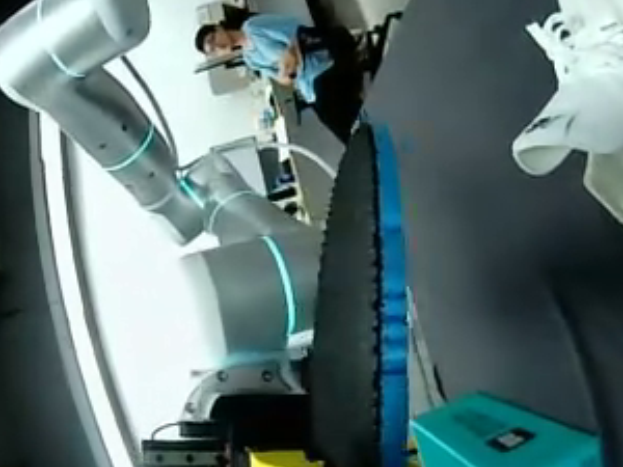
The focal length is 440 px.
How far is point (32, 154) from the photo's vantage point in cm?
297.4

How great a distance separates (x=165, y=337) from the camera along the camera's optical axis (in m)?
3.17

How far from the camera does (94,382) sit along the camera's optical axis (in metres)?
2.80

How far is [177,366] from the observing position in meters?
3.13

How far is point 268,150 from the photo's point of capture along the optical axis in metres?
3.19

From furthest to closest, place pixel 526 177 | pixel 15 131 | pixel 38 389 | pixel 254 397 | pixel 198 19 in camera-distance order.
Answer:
pixel 198 19 > pixel 15 131 > pixel 38 389 > pixel 526 177 > pixel 254 397

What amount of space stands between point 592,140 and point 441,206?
54.2cm

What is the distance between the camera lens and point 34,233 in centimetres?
288.2

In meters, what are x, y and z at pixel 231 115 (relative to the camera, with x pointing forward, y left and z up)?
(3.496, 0.666, 0.981)

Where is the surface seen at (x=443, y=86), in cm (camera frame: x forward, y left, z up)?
(59.9, -18.5, 22.1)

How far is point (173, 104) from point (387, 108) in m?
3.07

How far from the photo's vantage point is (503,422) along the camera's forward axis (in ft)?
1.80

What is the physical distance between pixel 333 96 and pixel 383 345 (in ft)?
7.66

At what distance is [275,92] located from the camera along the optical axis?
281.1 cm

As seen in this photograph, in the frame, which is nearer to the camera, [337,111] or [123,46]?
[123,46]

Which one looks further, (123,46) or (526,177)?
(526,177)

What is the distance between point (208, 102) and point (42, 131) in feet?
4.67

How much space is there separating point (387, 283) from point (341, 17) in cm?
374.9

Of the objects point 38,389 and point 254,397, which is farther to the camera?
point 38,389

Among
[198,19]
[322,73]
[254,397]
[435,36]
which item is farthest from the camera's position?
[198,19]

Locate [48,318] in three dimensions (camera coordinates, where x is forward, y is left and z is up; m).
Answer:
(2.790, 1.963, -0.546)

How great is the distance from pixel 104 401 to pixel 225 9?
307.6 centimetres

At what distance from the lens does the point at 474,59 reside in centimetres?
49.7
